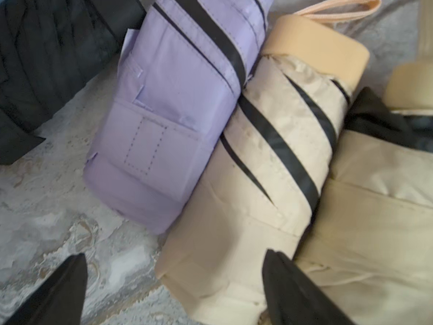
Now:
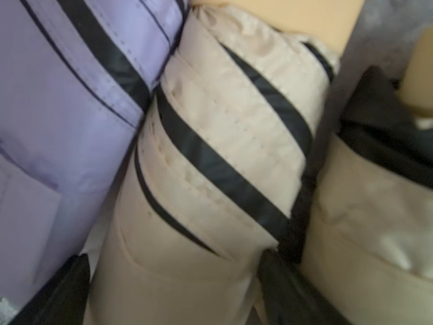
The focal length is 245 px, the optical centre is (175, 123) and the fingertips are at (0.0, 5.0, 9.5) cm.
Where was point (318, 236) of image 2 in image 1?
[332, 188]
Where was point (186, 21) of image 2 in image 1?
[261, 59]
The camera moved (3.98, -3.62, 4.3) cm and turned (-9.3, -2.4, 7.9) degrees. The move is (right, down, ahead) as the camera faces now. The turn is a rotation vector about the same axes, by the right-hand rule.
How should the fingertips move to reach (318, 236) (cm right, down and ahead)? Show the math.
Match in image 1: (332, 188)
Lens distortion: small
Corrected for the turn = (332, 188) rotated by (9.3, 2.4, -7.9) degrees = (348, 125)
Shift in y = 125 - 236 = -111 px
Pixels from centre = 125 - 123 = 2 px
Depth = (focal length × move down - pixels from centre × move ahead) / shift = (245 × (-3.62) - 2 × 4.3) / (-111) = (-886.9 - 8.6) / (-111) = -895.5 / (-111) = 8.1 cm
Right of the camera ≈ 4.7 cm
Down from the camera ≈ 3.5 cm
Offset = (right, down, depth) - fingertips = (4.7, 3.5, 8.1) - (0.0, 5.0, 9.5) = (4.7, -1.5, -1.4) cm
Between the fingers? no
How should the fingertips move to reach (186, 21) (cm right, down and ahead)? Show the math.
Match in image 1: (261, 59)
Lens distortion: small
Corrected for the turn = (261, 59) rotated by (9.3, 2.4, -7.9) degrees = (265, 0)
Shift in x = 265 - 186 = 79 px
Pixels from centre = 265 - 175 = 90 px
Depth = (focal length × move right - pixels from centre × move ahead) / shift = (245 × 3.98 - 90 × 4.3) / 79 = (975.1 - 387) / 79 = 588.1 / 79 = 7.4 cm
Right of the camera ≈ 0.3 cm
Down from the camera ≈ -2.9 cm
Offset = (right, down, depth) - fingertips = (0.3, -2.9, 7.4) - (0.0, 5.0, 9.5) = (0.3, -7.9, -2.1) cm
Between the fingers? no
